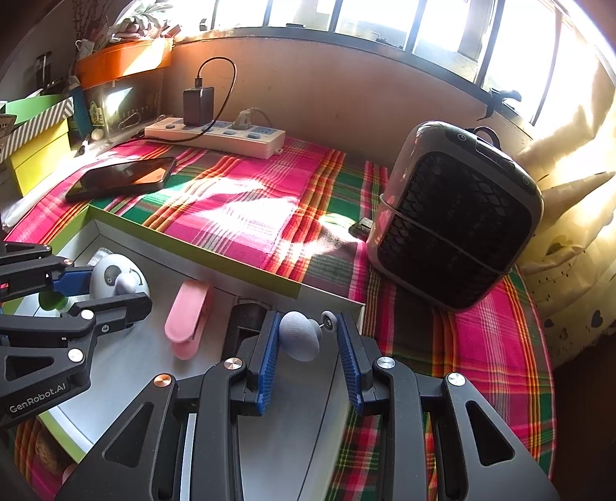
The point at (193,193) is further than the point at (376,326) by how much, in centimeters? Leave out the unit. 6.6
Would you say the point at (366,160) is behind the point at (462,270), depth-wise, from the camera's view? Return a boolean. True
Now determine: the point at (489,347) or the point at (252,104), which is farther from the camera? point at (252,104)
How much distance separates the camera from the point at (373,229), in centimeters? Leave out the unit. 18.6
